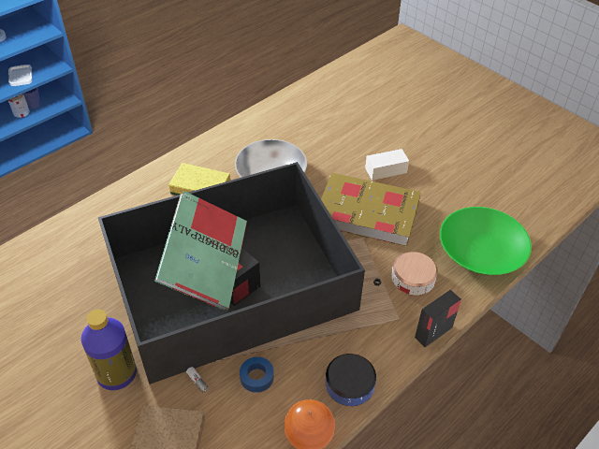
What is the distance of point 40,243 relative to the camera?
138.0 centimetres

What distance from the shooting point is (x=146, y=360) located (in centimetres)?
111.5

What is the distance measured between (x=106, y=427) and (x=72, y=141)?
6.487 ft

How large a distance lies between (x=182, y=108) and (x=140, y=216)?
1.821 metres

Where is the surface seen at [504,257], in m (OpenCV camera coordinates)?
(0.409, 0.066, 1.365)

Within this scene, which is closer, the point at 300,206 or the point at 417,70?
the point at 300,206

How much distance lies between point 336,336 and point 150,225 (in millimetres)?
416

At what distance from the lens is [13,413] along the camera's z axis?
1.131 metres

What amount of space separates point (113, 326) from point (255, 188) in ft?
1.383

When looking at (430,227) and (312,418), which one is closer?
(312,418)

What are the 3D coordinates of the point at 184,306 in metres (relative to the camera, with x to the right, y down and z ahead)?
(-0.213, 0.152, 1.274)

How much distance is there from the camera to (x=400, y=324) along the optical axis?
4.133 ft

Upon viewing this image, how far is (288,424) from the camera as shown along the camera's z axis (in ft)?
3.487

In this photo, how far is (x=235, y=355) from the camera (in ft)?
3.961

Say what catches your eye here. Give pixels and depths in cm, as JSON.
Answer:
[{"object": "can", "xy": [350, 380], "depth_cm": 114.1}]

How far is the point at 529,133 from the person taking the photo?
163.1 centimetres

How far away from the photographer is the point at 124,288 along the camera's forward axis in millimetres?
1300

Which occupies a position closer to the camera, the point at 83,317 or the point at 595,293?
the point at 83,317
